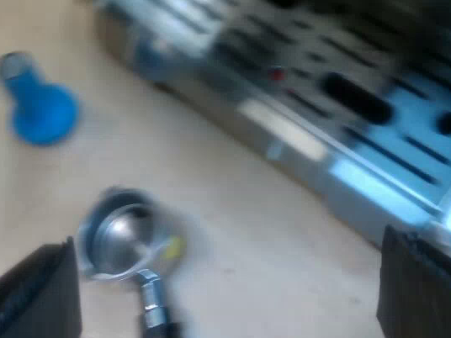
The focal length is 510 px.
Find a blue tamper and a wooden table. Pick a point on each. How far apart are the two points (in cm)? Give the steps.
Blue tamper: at (35, 110), depth ≈ 39.3 cm
Wooden table: at (288, 278), depth ≈ 34.5 cm
Offset across the image ≈ 22.1 cm
Depth offset = 39.3 − 34.5 = 4.8 cm
Total distance = √(offset across the image² + depth offset²) = √(22.1² + 4.8²) = 22.6 cm
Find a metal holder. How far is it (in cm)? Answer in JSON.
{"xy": [124, 235], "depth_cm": 33.1}
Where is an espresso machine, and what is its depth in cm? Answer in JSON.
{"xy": [229, 97], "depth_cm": 34.7}
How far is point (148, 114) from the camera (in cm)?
40.8
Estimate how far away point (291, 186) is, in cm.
37.4
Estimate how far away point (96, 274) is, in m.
0.322
